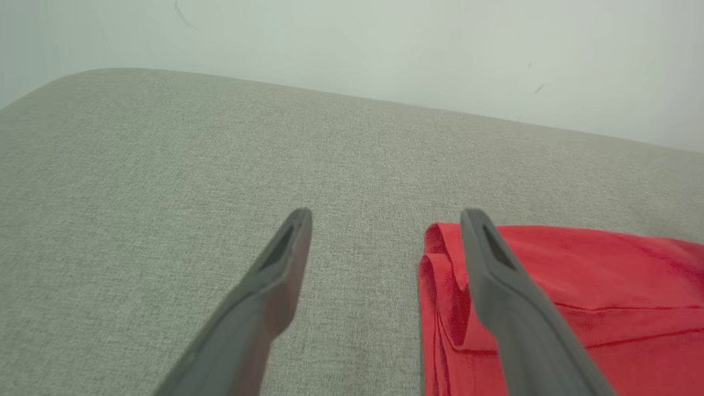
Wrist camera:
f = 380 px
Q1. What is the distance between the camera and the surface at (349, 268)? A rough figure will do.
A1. 23 centimeters.

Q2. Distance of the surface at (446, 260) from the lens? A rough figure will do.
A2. 22 centimeters.

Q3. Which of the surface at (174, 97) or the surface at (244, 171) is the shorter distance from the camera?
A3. The surface at (244, 171).

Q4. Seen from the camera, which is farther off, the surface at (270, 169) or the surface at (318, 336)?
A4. The surface at (270, 169).

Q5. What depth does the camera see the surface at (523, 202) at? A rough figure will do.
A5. 30 centimeters.

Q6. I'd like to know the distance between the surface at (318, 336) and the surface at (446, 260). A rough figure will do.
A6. 8 centimeters.

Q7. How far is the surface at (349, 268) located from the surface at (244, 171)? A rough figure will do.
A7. 12 centimeters.

